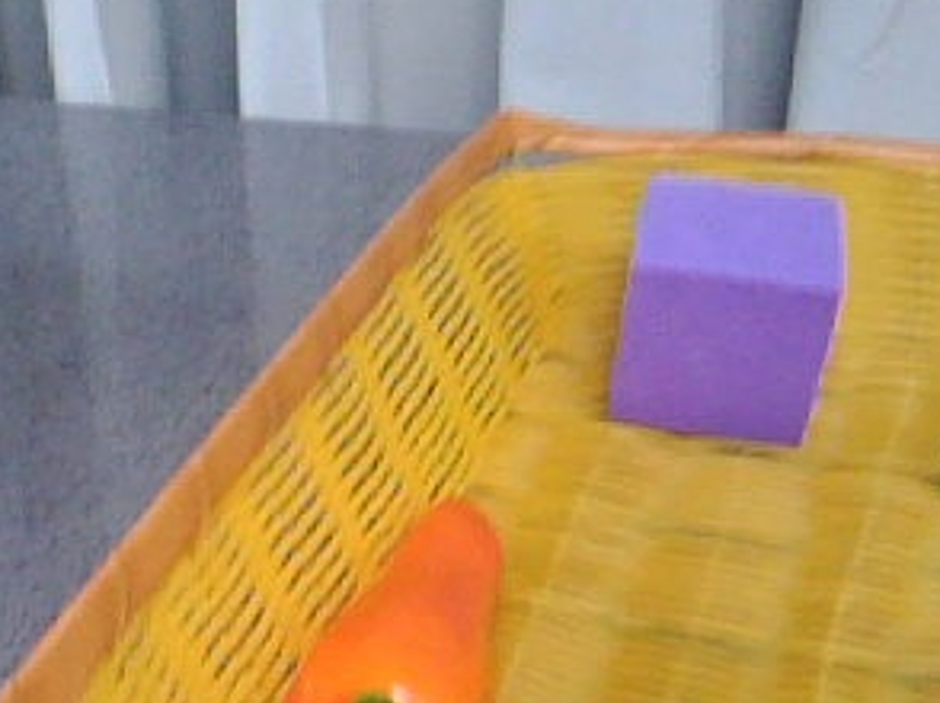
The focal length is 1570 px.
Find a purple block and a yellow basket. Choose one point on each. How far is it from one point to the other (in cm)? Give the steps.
Purple block: at (733, 289), depth: about 45.9 cm
Yellow basket: at (727, 618), depth: about 41.8 cm
Difference across the image: about 9.2 cm
Depth difference = 45.9 - 41.8 = 4.1 cm
Straight-line distance = sqrt(difference across the image^2 + depth difference^2) = sqrt(9.2^2 + 4.1^2) = 10.1 cm
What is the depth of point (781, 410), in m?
0.48
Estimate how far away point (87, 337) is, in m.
0.59
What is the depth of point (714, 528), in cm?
45.5
